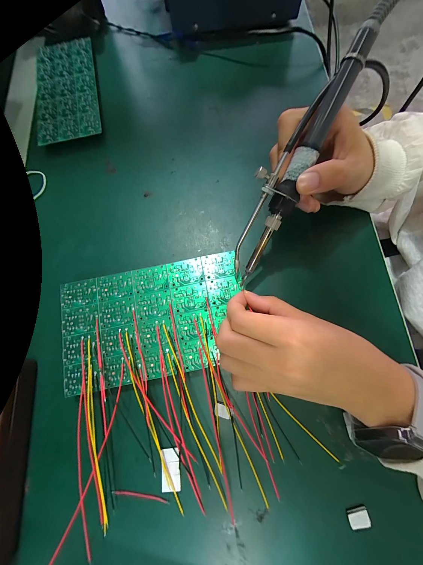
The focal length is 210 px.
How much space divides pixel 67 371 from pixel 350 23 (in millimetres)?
1798

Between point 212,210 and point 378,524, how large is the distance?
0.31 meters

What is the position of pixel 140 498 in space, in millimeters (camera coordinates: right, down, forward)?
(-58, 176, 172)

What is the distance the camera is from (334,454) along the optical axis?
0.17 metres

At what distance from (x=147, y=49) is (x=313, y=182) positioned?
337mm

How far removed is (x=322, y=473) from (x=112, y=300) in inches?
9.21

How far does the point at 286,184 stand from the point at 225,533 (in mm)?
276

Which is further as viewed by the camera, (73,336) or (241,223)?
(241,223)

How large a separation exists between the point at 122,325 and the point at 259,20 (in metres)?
0.42

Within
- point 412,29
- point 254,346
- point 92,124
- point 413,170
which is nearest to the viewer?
point 254,346

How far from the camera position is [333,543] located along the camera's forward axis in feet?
0.53

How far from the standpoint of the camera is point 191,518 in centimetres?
16.8

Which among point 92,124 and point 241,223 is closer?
point 241,223

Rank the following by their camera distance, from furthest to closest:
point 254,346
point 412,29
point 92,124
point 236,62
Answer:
1. point 412,29
2. point 236,62
3. point 92,124
4. point 254,346

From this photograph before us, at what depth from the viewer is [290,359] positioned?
13.8 centimetres

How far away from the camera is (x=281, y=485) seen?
17.0 cm

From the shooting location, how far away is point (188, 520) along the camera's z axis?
168mm

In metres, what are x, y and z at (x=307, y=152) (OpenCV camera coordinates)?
(0.069, -0.094, 0.153)

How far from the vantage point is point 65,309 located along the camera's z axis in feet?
0.66

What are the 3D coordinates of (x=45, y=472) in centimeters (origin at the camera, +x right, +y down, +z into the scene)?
(-14.1, 16.1, 17.9)

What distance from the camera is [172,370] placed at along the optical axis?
18.5 cm

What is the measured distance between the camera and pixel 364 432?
6.01 inches

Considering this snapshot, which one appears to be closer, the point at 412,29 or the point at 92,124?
the point at 92,124
